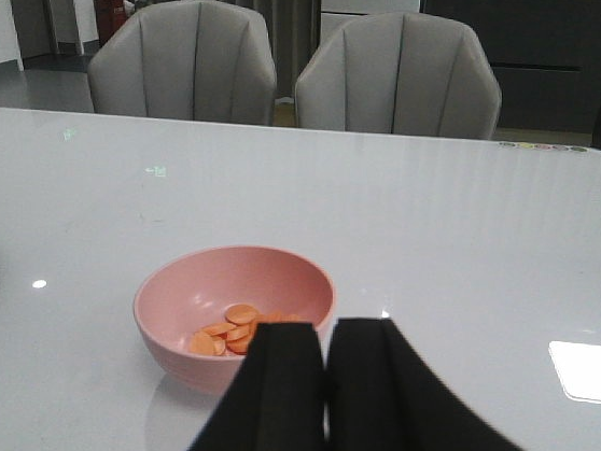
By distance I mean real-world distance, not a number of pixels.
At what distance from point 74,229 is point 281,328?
0.518m

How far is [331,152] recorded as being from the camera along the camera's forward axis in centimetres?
82.0

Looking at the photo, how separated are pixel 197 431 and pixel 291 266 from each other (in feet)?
0.459

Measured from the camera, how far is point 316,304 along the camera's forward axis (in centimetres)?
39.8

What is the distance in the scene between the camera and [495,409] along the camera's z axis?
0.354 meters

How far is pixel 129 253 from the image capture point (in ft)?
1.729

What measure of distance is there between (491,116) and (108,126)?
794 mm

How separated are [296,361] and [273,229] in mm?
486

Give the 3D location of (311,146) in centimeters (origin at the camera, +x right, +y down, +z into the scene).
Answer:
(1.8, -12.6, 84.4)

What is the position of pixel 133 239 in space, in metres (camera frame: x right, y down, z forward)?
(-0.172, 0.014, 0.552)

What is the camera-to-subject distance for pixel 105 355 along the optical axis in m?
0.395

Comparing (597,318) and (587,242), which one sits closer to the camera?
(597,318)

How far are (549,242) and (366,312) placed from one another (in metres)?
0.251

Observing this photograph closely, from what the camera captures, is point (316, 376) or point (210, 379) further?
point (210, 379)

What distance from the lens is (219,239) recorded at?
1.830 feet

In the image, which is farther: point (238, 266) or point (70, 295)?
point (70, 295)

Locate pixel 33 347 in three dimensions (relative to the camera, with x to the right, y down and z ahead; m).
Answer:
(-0.196, 0.090, 0.401)

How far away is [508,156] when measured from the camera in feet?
2.672

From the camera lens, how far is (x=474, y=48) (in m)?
1.205

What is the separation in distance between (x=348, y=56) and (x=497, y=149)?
54.8 centimetres

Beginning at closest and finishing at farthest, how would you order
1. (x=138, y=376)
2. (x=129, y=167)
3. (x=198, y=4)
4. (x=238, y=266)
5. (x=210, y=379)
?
(x=210, y=379) < (x=138, y=376) < (x=238, y=266) < (x=129, y=167) < (x=198, y=4)

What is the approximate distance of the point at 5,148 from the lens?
79.9cm

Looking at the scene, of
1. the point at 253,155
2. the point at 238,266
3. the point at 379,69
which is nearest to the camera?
the point at 238,266
